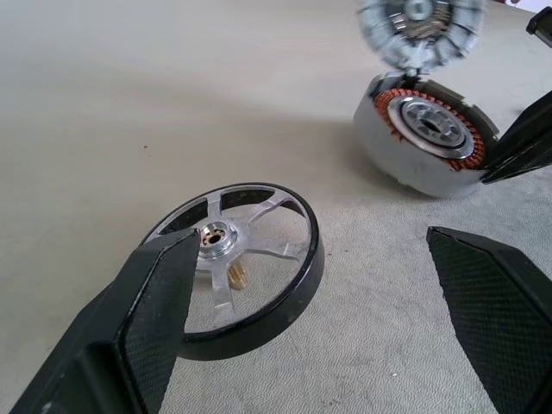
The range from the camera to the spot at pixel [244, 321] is 99mm.
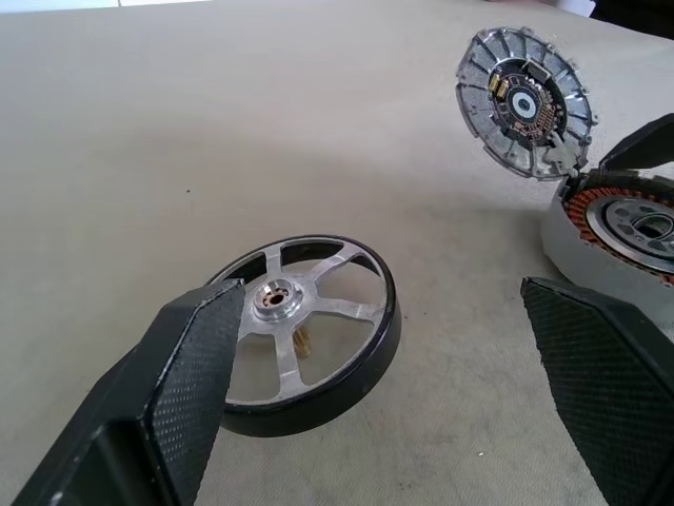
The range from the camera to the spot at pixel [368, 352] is 117mm.
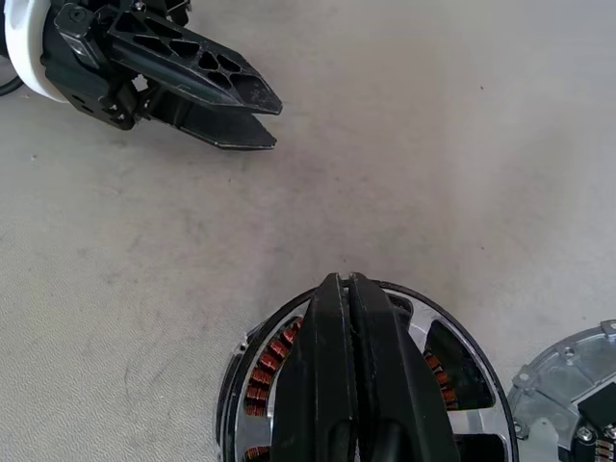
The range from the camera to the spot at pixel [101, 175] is 208mm.
